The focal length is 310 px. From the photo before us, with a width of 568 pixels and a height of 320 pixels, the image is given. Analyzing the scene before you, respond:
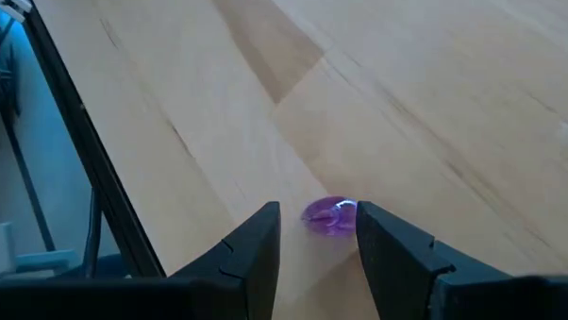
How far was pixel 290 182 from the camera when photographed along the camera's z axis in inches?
5.18

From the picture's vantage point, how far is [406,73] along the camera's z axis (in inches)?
4.47

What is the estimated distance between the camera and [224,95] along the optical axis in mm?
154

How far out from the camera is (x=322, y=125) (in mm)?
128

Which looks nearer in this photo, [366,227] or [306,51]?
[366,227]

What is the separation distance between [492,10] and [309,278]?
11.8cm

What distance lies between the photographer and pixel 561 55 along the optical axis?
0.09m

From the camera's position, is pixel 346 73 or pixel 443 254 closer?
pixel 443 254

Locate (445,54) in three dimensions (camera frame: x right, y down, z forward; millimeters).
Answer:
(58, -38, 108)

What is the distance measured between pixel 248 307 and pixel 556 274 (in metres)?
0.09

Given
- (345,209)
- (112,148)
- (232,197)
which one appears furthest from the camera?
(112,148)

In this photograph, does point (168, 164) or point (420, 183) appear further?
point (168, 164)

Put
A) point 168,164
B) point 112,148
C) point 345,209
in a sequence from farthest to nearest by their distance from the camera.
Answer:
point 112,148, point 168,164, point 345,209

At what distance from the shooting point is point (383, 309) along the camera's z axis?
0.08m

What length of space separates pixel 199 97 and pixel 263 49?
43mm

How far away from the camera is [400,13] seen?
4.61 inches

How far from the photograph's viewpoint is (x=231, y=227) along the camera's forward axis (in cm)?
14.3

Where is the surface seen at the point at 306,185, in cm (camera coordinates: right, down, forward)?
(0.9, 1.1, 12.8)

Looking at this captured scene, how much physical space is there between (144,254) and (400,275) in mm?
143

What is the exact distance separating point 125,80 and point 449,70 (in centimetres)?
18.0

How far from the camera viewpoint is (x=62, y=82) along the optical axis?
0.753 ft

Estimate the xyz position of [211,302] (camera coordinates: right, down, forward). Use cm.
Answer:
(-1.0, 1.9, 4.1)

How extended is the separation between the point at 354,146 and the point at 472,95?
0.04 metres
